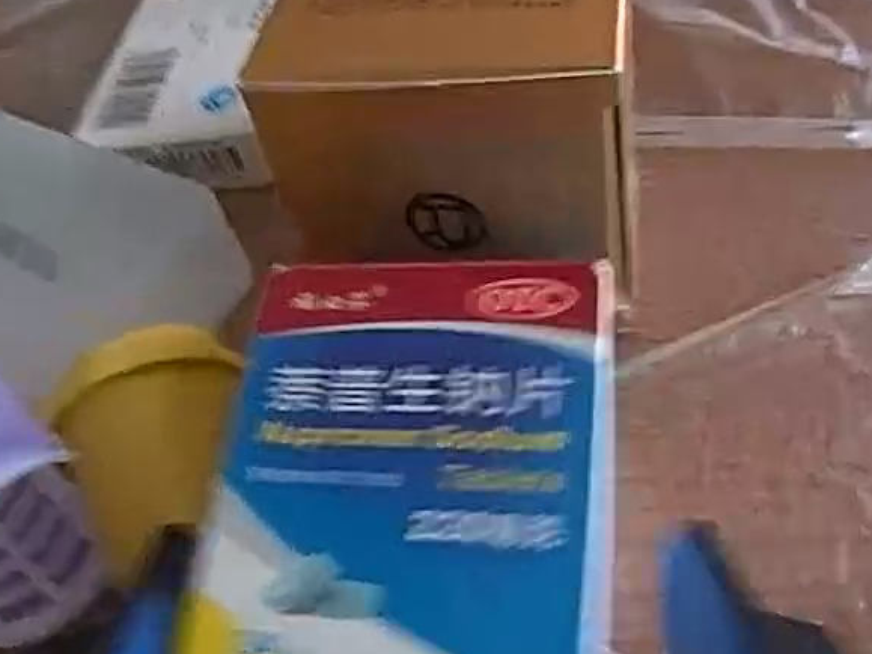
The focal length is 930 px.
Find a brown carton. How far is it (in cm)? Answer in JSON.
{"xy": [439, 74], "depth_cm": 12.4}
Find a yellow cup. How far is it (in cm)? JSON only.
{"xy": [146, 407], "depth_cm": 13.1}
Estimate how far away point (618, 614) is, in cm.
13.1
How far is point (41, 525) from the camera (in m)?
0.135
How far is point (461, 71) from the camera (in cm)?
12.3
